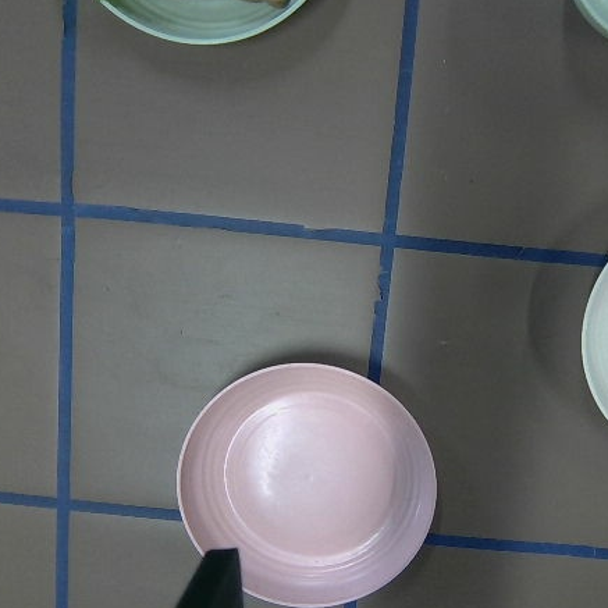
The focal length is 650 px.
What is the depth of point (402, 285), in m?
0.495
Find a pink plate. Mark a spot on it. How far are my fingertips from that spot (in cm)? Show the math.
Where the fingertips would meet: at (433, 560), depth ≈ 16.0 cm
Pink plate: at (306, 472), depth ≈ 52.0 cm
Ahead = object depth − fingertip depth = 52.0 − 16.0 = 36.0 cm
Right of the fingertips ≈ -7.4 cm
Down from the fingertips ≈ 5.8 cm
Distance = √(ahead² + right² + down²) = √(36.0² + (-7.4)² + 5.8²) = 37.2 cm
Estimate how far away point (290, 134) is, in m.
0.474
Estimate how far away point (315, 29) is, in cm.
46.1
